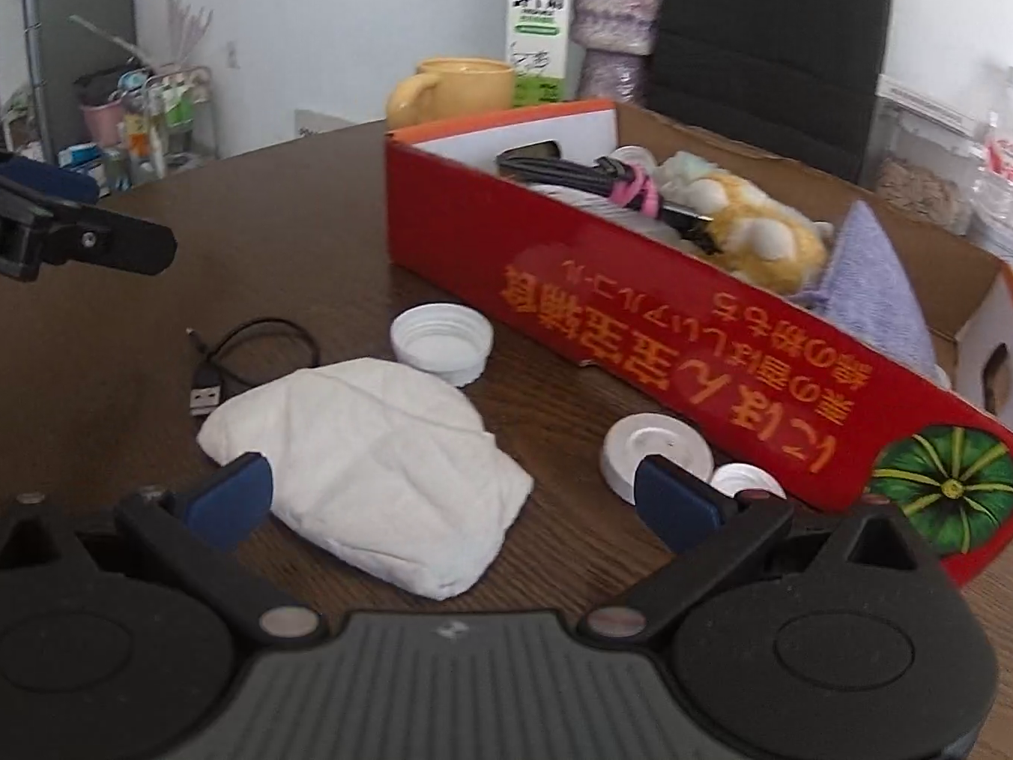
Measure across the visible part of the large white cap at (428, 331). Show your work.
Real size: about 4.3 cm
Endpoints: (396, 317), (488, 358)
Apparent size = sqrt((488 - 396)^2 + (358 - 317)^2) = 101 px
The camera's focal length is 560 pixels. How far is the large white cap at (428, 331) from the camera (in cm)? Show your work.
Depth = focal length * real size / apparent size = 560 * 4.3 / 101 = 23.8 cm
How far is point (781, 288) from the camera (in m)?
0.217
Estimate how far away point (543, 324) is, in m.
0.238
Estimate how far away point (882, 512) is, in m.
0.068
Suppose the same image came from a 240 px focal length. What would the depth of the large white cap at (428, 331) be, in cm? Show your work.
Depth = focal length * real size / apparent size = 240 * 4.3 / 101 = 10.2 cm
